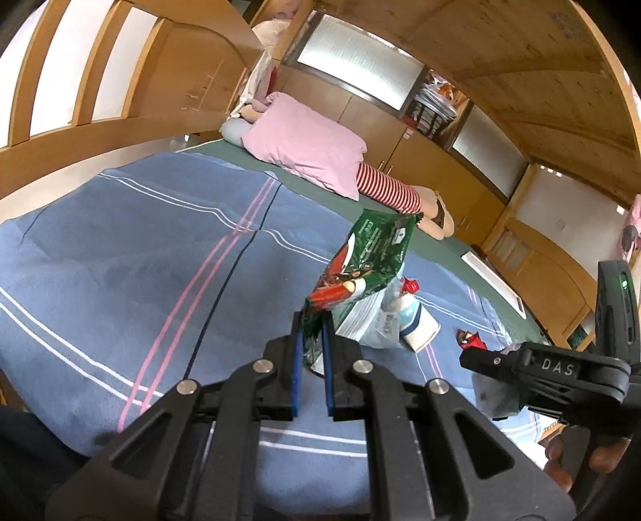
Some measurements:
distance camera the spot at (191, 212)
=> Its depth is about 14.0 inches.
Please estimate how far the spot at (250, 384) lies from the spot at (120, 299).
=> approx 7.8 inches
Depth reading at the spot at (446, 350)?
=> 14.2 inches or so.
